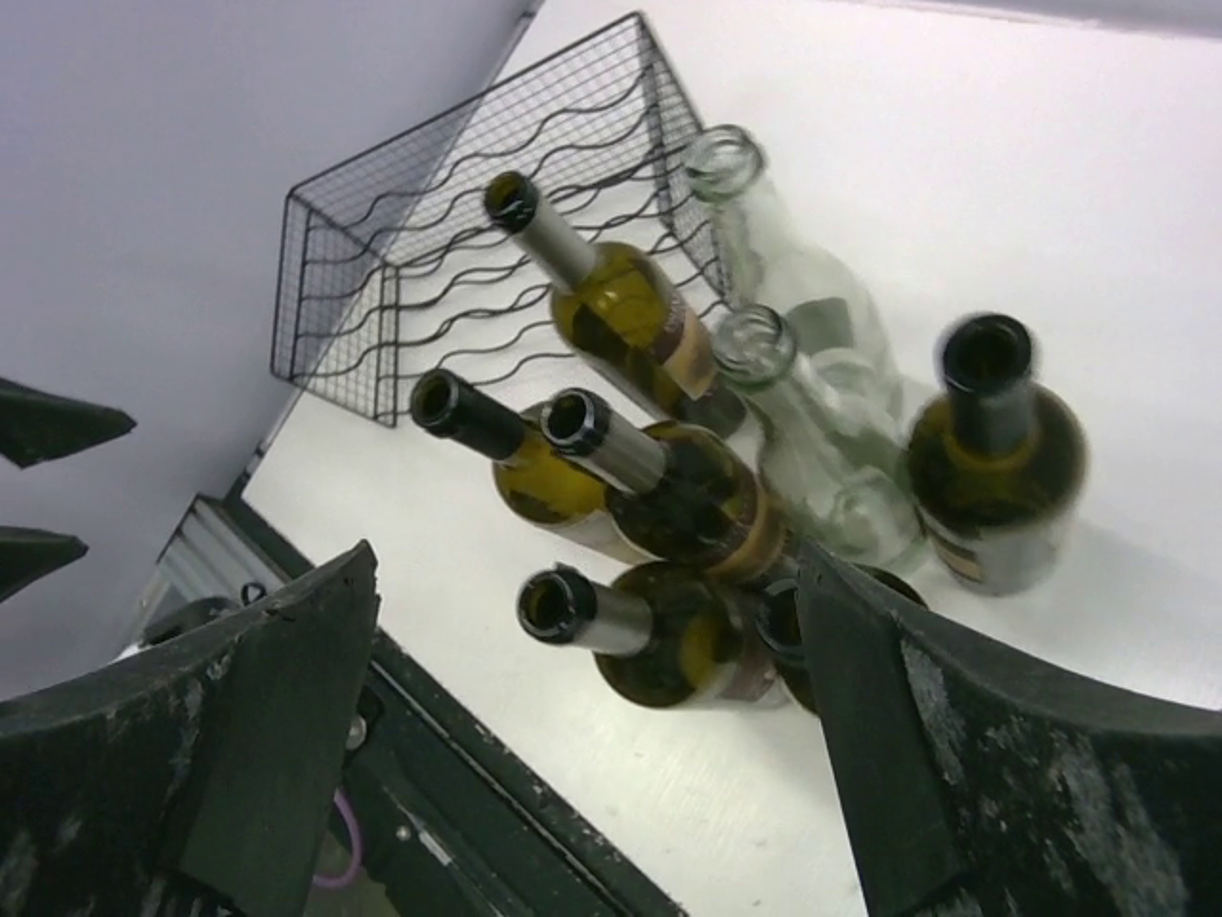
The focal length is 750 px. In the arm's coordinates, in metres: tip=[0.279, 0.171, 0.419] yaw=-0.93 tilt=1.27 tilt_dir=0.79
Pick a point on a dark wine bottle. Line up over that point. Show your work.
Dark wine bottle: pixel (684, 497)
Spot straight below the gripper: (754, 636)
Error right in the picture ≈ -0.050 m
Error up in the picture ≈ 0.078 m
Picture right, in the arm's axes = (cos(yaw), sin(yaw)) = (cos(-0.93), sin(-0.93)) = (0.598, -0.802)
Picture up, in the arm's axes = (-sin(yaw), cos(yaw)) = (0.802, 0.598)
Move = error right × picture right + error up × picture up = -0.050 × (0.598, -0.802) + 0.078 × (0.802, 0.598) = (0.033, 0.087) m
New position = tip + move = (0.279, 0.171) + (0.033, 0.087) = (0.312, 0.258) m
Length of the move = √(0.033² + 0.087²) = 0.093 m
Lined up before the move (within 0.02 m)? 0.093 ≥ 0.02, so no
